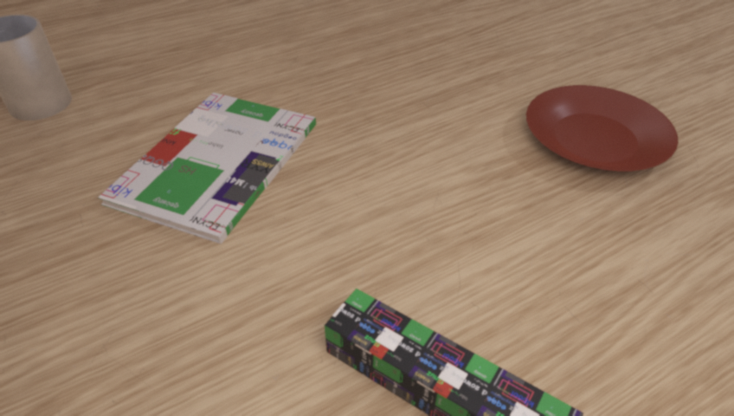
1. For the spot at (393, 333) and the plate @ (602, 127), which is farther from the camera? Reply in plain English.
The plate @ (602, 127) is further.
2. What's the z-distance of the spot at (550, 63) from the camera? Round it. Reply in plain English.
Approximately 77 cm.
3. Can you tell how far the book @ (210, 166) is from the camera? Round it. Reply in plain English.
Close to 59 cm.
